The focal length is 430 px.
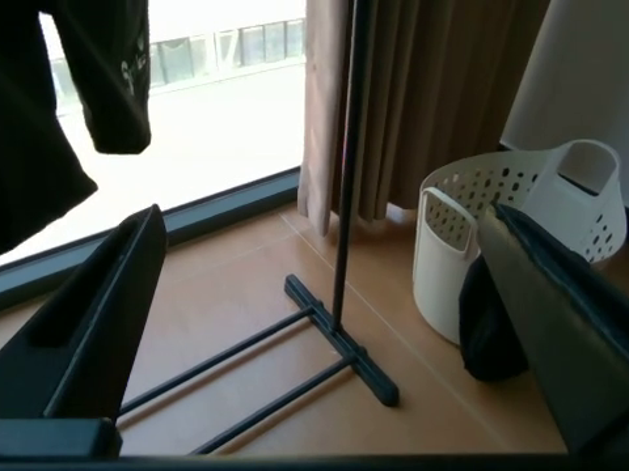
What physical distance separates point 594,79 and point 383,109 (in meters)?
0.689

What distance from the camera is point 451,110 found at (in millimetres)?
1290

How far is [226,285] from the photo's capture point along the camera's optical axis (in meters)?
1.149

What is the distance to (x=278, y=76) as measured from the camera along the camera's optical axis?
4.112 ft

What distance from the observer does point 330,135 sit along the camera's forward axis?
1056mm

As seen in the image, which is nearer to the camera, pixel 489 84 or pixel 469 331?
pixel 469 331

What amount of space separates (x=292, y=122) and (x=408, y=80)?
0.403 meters

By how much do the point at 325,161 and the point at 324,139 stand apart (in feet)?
0.204

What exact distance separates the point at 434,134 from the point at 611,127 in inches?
20.20

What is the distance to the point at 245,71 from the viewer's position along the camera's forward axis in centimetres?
118.9

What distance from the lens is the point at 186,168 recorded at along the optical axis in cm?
126.2

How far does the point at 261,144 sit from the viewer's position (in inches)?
53.41

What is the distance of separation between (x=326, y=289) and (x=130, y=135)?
2.537 ft

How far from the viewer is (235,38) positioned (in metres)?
1.117

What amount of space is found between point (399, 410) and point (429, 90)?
0.801 metres

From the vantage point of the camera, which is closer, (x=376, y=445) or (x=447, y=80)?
(x=376, y=445)

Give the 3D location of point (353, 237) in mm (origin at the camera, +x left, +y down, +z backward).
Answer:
(-117, 6, -1318)

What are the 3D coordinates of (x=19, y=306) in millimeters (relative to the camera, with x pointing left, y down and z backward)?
(767, 186, -1065)

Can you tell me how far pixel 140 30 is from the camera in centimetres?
45.6

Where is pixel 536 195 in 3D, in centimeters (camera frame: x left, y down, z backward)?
(-55.2, -9.9, -108.4)

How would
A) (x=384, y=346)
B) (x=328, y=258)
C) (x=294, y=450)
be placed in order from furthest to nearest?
(x=328, y=258), (x=384, y=346), (x=294, y=450)

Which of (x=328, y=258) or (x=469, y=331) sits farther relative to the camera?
(x=328, y=258)

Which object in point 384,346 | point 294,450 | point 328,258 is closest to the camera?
point 294,450
